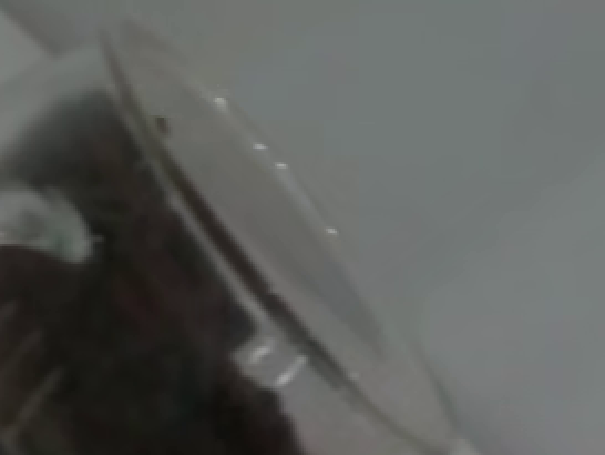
The estimated depth of the spot at [353, 282] from the camera is 60.8 centimeters.
Between the spot at [293, 63] and the spot at [220, 89], the distance is 3.1 centimeters.
Comparing the spot at [220, 89] and the spot at [544, 238], the more distant object is the spot at [544, 238].
In camera coordinates, the spot at [227, 145] has a depth of 54.6 centimeters.
The spot at [548, 209] is at a depth of 61.2 centimeters.
Measured in 3D, the distance from the spot at [411, 98] to the spot at [548, 209] is 9.4 centimeters.
The distance between the lens and the spot at [293, 63] is 53.5 centimeters.
The photo places the spot at [411, 98] at a depth of 55.9 centimeters.
